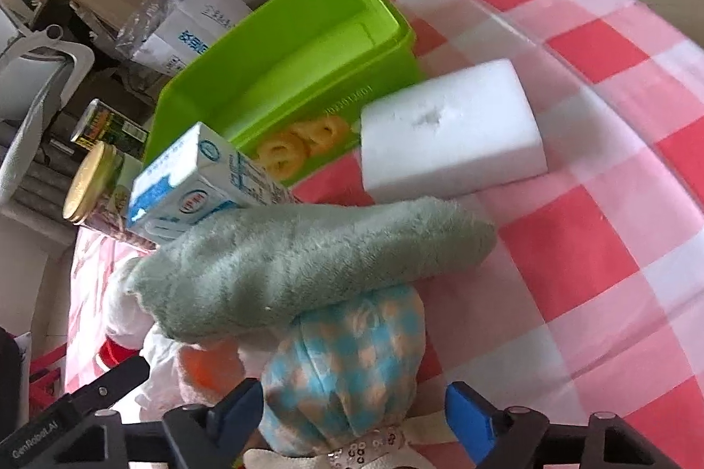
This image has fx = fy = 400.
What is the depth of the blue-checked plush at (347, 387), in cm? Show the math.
Real size ≈ 5.6 cm
Endpoints: (322, 307), (362, 435)
Apparent size = sqrt((362 - 322)^2 + (435 - 307)^2) = 134 px
Distance from the camera = focal length * real size / apparent size = 400 * 5.6 / 134 = 16.7 cm
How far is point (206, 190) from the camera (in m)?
0.192
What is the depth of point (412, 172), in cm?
20.3
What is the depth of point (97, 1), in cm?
80.0
